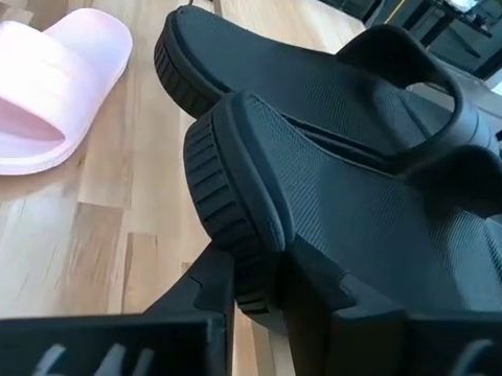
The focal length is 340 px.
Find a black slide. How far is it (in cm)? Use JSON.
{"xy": [340, 94], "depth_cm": 19.9}
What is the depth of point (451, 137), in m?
0.168
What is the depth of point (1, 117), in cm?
26.9
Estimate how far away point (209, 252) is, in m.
0.089
